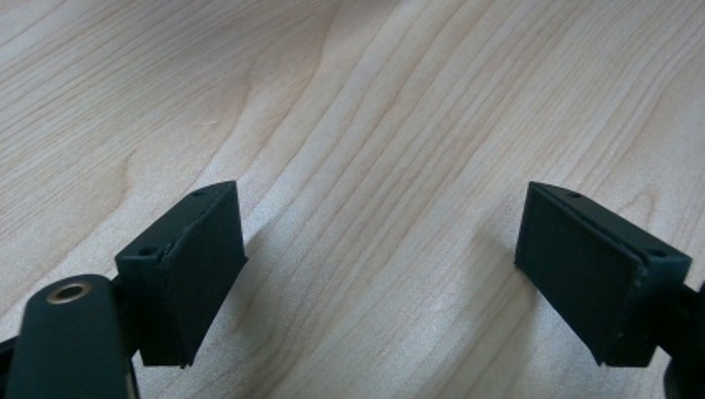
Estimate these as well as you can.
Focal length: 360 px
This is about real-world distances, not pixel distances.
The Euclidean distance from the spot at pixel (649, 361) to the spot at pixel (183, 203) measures 97 millimetres.
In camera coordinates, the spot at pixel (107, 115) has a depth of 126 millimetres.
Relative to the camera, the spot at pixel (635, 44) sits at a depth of 142 millimetres.
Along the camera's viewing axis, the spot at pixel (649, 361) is 66 millimetres out.
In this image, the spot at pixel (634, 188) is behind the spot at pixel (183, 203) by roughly 35 millimetres.
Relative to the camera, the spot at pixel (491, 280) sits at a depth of 101 millimetres.
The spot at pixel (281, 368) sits 91 millimetres from the camera.
